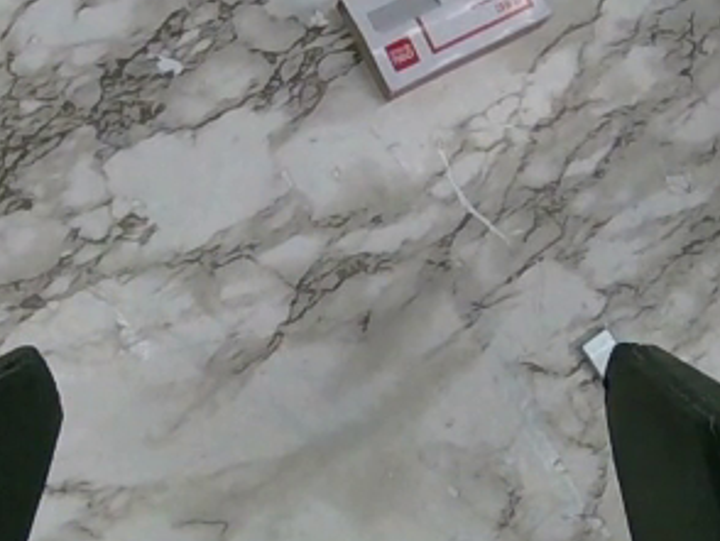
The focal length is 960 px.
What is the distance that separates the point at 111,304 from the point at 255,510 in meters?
0.085

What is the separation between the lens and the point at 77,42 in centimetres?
33.0

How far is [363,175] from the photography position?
34.2 cm

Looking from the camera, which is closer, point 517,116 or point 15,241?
point 15,241

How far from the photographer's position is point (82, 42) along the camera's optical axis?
1.083ft

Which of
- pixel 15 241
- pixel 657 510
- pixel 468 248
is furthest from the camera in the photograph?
pixel 468 248

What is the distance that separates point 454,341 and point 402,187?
0.058m

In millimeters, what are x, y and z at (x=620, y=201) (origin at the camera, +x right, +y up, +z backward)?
(97, 26, -356)

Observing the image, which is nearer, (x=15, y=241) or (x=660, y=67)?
(x=15, y=241)

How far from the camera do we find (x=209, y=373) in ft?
1.079

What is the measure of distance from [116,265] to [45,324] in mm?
30

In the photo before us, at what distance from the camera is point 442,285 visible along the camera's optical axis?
1.127ft

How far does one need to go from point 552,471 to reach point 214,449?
0.393 ft

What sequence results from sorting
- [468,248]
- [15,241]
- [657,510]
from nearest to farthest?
[657,510] < [15,241] < [468,248]

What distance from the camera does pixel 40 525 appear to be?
1.040 feet

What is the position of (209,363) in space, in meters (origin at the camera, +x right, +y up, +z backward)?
(-0.051, -0.031, -0.329)

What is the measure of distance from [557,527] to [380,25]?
18.8cm

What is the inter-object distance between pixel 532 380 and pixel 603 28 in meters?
0.136

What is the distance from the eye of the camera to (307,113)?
13.40 inches

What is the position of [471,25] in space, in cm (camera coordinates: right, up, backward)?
(4.0, 8.7, -34.0)

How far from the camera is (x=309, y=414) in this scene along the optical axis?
33.3 centimetres

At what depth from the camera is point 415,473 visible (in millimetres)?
337

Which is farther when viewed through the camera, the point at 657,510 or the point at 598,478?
the point at 598,478
